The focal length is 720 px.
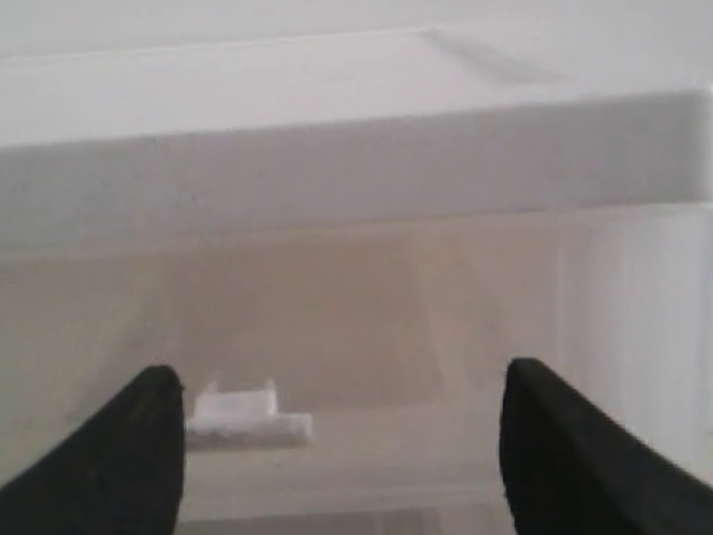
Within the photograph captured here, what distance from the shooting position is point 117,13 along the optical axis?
348mm

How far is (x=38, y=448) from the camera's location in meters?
0.172

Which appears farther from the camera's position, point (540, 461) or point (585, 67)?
point (585, 67)

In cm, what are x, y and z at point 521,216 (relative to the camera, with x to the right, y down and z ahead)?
(2.8, -0.9, 12.5)

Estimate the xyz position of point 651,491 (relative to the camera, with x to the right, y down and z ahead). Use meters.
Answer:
(0.031, 0.024, 0.080)

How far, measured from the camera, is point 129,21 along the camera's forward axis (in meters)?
0.350

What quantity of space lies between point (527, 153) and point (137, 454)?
76mm

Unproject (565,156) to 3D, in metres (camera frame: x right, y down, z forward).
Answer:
(0.035, -0.018, 0.120)

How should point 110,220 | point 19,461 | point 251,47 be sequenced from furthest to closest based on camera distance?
point 251,47
point 19,461
point 110,220

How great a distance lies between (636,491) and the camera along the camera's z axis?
0.262ft

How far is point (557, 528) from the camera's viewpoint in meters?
0.098

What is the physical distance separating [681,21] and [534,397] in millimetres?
313

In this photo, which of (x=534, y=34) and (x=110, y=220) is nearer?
(x=110, y=220)

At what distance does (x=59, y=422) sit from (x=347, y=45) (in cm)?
21.4

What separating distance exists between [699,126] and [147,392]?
96 mm

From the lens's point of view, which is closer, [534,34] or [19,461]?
[19,461]

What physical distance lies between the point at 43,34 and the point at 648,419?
38.7 cm

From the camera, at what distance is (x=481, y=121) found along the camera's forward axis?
0.118 m

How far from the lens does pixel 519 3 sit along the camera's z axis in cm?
34.7

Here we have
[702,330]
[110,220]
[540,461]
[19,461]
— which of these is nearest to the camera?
[540,461]

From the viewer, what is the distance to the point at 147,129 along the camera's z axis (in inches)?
4.74

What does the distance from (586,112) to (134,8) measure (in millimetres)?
292

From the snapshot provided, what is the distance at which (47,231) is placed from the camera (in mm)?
125
